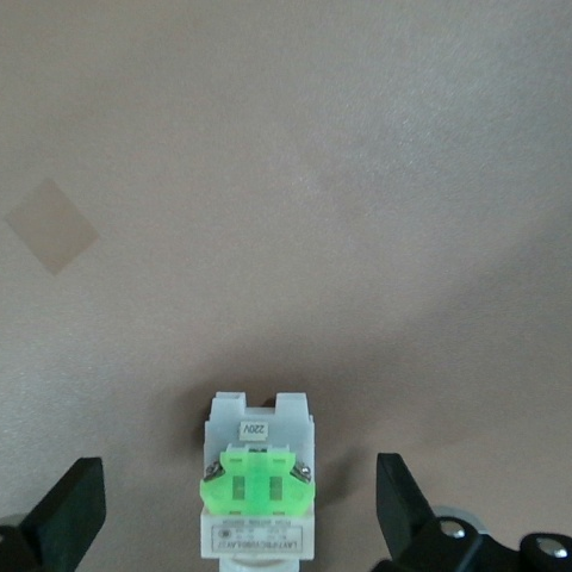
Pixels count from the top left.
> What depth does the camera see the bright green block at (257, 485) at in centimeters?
Looks like 14.6 centimeters.
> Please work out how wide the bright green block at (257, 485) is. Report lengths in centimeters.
About 2.0 centimeters.
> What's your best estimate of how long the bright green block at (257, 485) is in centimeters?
Maybe 3.5 centimeters.
